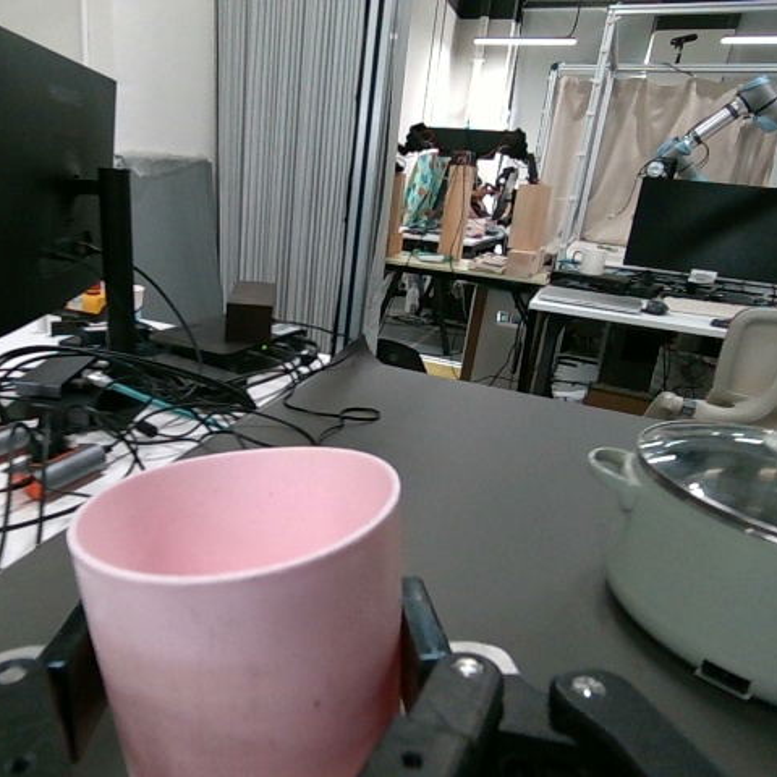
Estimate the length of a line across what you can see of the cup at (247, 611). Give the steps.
Physical size ≈ 6.1 cm
Edge pixels: (84, 611), (400, 611)
Apparent size = 400 - 84 = 316 px
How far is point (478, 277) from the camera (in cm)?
248.3
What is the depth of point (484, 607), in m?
0.535
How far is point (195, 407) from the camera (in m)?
0.860
